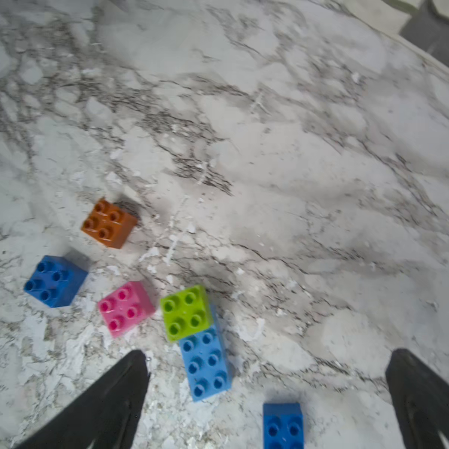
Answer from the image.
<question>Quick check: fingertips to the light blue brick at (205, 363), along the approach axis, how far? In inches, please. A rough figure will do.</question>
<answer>3 inches</answer>
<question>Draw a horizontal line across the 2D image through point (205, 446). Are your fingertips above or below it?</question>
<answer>above</answer>
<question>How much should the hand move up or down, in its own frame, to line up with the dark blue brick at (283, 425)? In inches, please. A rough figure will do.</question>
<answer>5 inches down</answer>
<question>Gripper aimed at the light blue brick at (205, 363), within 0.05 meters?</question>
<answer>no</answer>
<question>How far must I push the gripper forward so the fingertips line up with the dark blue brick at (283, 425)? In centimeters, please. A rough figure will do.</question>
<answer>5 centimeters</answer>
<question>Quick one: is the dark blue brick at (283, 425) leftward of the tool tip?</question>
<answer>no</answer>
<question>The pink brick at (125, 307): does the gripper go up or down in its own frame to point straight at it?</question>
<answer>down</answer>
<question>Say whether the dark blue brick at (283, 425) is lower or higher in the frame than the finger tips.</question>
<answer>lower</answer>
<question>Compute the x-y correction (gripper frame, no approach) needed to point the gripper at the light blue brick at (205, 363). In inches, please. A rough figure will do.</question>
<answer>2 inches left, 4 inches down</answer>
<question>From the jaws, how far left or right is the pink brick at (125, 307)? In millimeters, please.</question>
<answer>115 millimeters left</answer>
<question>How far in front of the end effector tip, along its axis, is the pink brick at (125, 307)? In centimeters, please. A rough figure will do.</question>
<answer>9 centimeters</answer>
